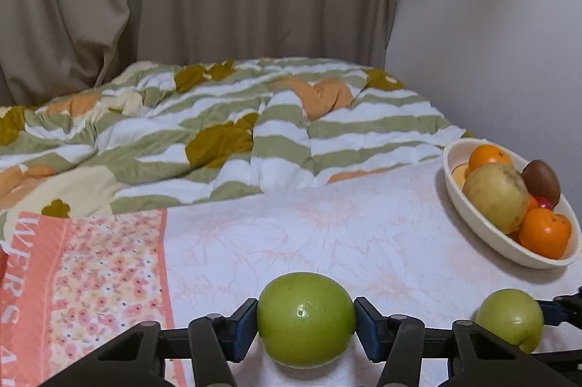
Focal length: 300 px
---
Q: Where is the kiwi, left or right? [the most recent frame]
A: Right
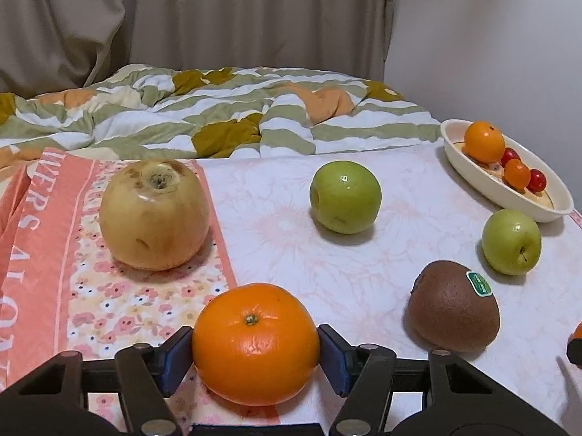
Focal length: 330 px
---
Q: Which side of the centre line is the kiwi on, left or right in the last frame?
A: Right
